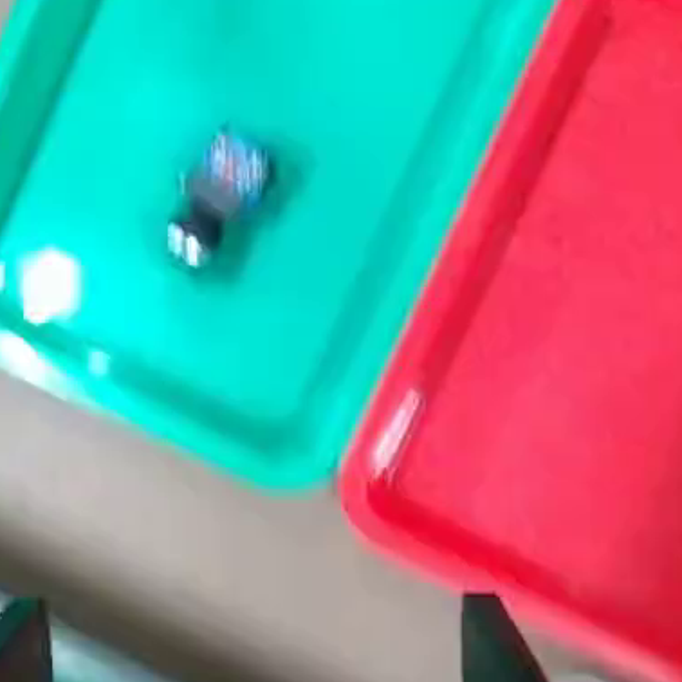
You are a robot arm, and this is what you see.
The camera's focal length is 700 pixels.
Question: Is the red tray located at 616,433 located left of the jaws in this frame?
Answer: No

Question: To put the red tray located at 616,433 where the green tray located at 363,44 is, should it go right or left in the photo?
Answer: Left

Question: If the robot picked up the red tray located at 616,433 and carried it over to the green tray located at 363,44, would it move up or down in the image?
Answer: Up

